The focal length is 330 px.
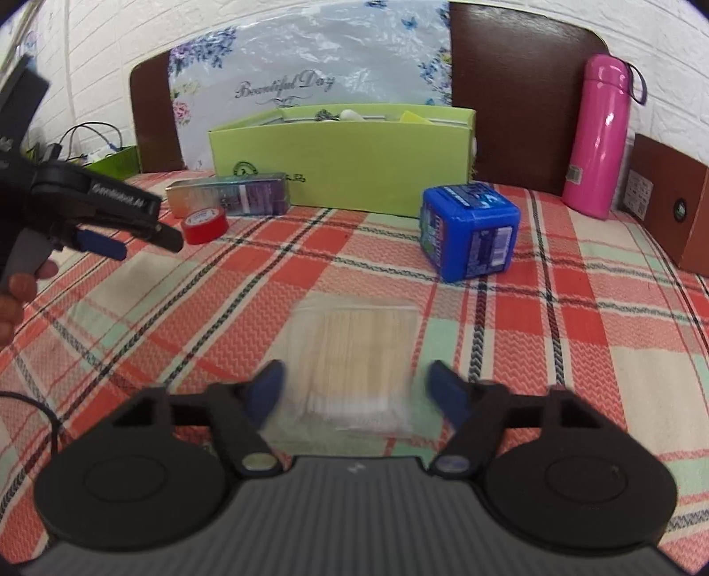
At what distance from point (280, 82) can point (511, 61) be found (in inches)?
12.66

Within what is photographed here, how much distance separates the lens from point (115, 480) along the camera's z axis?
0.041m

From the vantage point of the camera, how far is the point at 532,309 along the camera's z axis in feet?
0.648

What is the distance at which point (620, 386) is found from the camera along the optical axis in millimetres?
139

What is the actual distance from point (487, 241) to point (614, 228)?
0.678 ft

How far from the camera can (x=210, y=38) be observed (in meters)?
0.387

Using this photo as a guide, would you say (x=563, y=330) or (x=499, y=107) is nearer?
(x=563, y=330)

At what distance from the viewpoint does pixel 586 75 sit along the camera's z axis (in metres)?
0.250

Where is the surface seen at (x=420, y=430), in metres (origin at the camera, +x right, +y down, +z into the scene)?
(0.028, 0.062, 0.133)

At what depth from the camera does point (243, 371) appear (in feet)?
0.542

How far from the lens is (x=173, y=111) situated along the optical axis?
48.2cm

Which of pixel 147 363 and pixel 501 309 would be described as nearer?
pixel 147 363

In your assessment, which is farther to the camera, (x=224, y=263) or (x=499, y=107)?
(x=499, y=107)

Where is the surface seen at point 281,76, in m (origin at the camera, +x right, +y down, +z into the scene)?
(-0.110, -0.311, 0.402)

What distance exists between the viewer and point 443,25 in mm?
299

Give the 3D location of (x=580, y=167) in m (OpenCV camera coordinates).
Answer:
(0.251, -0.136, 0.288)

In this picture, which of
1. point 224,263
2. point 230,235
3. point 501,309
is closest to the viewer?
point 501,309

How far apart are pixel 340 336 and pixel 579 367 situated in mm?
142

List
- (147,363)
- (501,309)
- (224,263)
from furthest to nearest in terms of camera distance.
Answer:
(224,263), (501,309), (147,363)

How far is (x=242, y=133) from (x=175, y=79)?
0.334 m

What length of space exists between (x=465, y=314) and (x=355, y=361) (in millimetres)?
79

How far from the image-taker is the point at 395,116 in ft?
1.257

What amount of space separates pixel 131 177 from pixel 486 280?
0.738m
